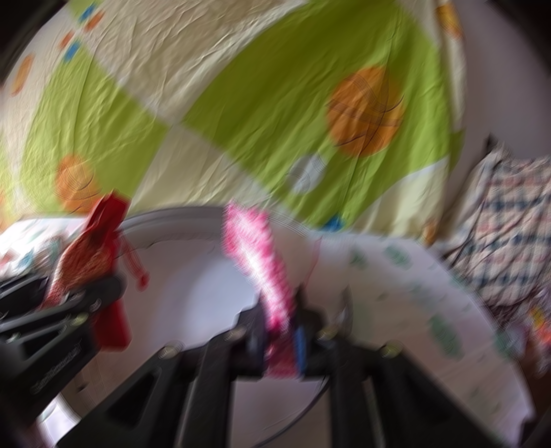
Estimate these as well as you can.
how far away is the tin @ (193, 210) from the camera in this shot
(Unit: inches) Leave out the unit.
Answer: 10.4
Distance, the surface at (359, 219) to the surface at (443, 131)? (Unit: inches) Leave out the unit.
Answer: 9.4
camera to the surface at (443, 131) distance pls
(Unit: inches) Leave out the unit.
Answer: 9.8
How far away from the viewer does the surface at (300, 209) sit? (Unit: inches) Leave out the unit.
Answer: 14.1
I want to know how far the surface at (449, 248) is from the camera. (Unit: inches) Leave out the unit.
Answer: 14.2
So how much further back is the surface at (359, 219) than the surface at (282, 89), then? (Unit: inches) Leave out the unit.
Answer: 4.4
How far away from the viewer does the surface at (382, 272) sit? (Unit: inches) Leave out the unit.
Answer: 11.0
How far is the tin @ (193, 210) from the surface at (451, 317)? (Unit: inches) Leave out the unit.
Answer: 14.9
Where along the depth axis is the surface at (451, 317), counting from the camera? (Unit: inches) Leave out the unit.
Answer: 7.7
